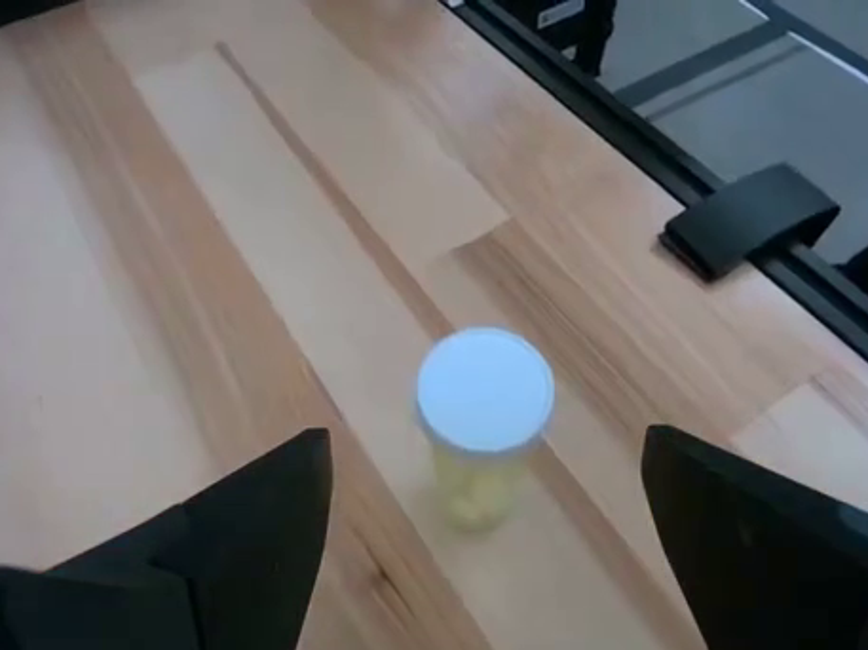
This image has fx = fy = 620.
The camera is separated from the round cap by 115 millimeters.
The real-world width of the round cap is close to 25 millimeters.
